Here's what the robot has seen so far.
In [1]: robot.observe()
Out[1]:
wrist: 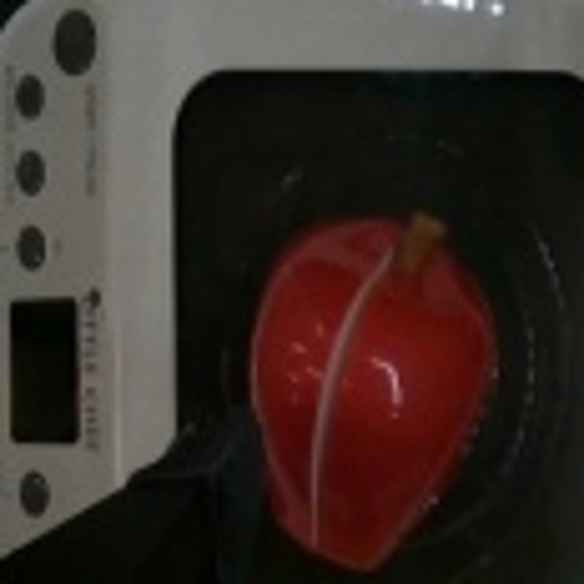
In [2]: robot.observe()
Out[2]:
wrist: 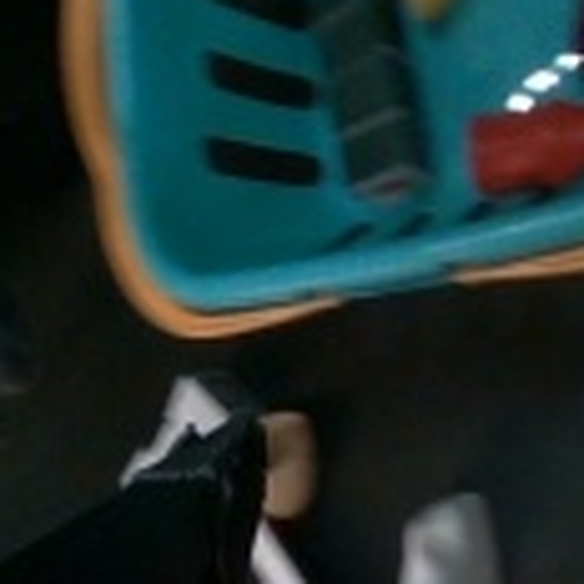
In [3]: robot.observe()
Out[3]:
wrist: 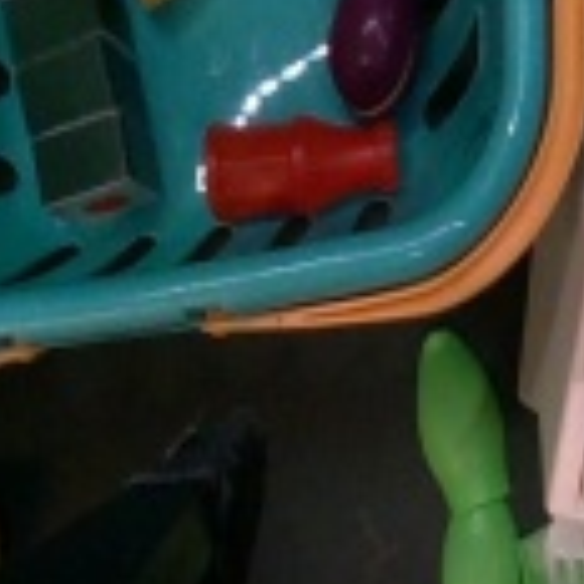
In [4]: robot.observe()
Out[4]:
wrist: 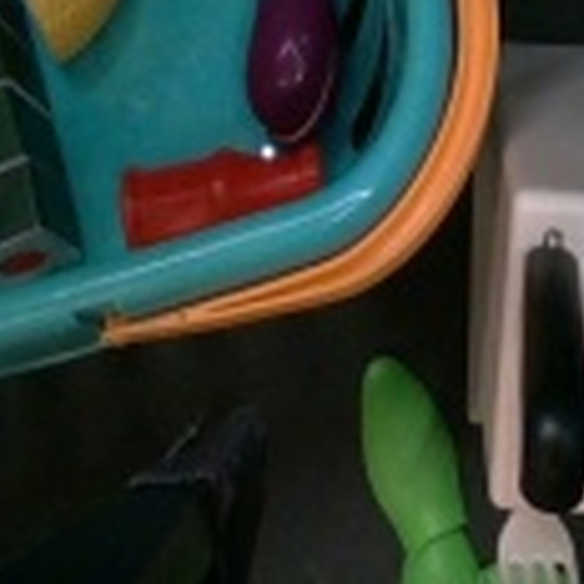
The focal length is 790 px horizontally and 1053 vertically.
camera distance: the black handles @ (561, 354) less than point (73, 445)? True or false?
True.

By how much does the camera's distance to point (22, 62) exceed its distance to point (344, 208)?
14.2 cm.

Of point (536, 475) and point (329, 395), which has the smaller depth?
Point (536, 475).

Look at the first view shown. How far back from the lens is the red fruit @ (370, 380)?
16.6 cm.

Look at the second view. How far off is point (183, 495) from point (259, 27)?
33.0 cm.

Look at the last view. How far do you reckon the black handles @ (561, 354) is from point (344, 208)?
6.2 cm.

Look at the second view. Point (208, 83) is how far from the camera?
39.4 cm.

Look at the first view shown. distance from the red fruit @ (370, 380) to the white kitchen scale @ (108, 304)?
7.0 cm.

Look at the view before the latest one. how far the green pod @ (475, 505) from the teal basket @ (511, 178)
14.4 cm.

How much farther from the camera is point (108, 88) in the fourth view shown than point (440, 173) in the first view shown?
14.4 cm.

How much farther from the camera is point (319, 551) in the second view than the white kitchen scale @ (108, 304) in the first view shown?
23.8 cm.

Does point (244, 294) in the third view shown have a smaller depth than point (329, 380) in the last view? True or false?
True.

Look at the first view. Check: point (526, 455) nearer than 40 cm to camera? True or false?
True.

